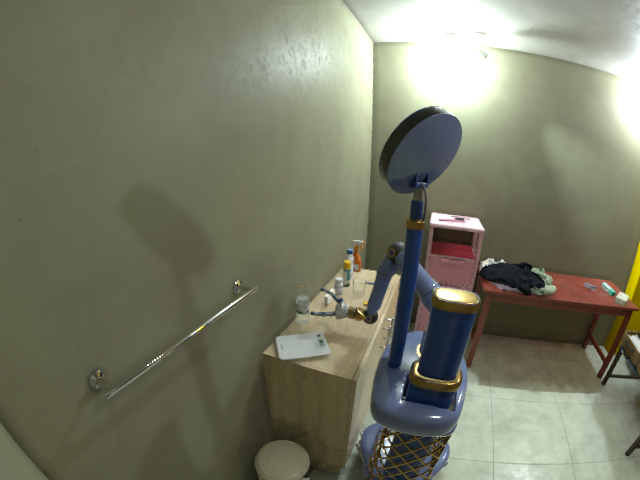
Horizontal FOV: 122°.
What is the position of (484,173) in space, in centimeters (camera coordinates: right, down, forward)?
(138.5, -56.0, 222.4)

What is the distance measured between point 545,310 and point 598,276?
2.133 ft

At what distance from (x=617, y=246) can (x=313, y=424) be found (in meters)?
2.97

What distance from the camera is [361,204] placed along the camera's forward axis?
96.40 inches

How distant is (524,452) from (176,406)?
6.517ft

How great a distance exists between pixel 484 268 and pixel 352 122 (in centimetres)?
154.3

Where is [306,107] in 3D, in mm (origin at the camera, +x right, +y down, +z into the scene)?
(-62, -613, 1295)

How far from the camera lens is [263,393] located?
1260 mm

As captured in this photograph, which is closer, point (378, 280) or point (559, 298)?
point (378, 280)

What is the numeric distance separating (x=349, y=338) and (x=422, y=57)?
90.37 inches

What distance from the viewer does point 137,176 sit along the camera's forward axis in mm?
577

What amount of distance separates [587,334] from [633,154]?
179.4 cm

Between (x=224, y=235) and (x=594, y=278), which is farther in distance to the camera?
(x=594, y=278)

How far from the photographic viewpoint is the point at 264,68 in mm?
944

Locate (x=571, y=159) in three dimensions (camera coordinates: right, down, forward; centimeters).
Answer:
(214.1, -68.5, 185.8)

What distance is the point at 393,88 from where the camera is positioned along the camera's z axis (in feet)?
7.61

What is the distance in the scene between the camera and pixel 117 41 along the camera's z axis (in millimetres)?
432

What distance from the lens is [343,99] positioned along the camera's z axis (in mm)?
1736

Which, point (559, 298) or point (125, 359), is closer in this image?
point (125, 359)

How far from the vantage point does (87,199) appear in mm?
467

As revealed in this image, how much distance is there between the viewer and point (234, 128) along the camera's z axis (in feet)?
2.84

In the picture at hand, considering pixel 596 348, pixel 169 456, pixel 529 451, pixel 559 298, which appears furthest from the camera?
pixel 596 348

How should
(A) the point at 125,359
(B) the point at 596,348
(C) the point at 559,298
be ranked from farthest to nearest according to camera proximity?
1. (B) the point at 596,348
2. (C) the point at 559,298
3. (A) the point at 125,359
